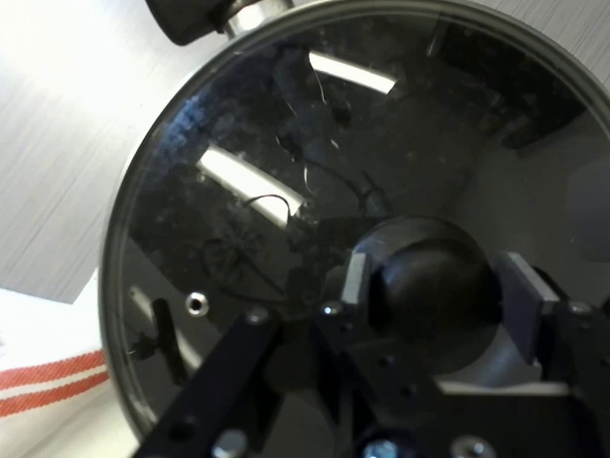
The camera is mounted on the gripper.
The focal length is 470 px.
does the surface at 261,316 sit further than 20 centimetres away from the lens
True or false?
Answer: false
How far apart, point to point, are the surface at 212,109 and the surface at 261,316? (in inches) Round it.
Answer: Around 4 inches.
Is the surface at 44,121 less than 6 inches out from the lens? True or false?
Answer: false
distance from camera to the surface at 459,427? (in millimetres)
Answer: Roughly 74 millimetres.
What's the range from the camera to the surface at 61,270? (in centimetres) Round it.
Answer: That's 31 centimetres.
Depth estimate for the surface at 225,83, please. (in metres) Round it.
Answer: It's roughly 0.18 metres from the lens.
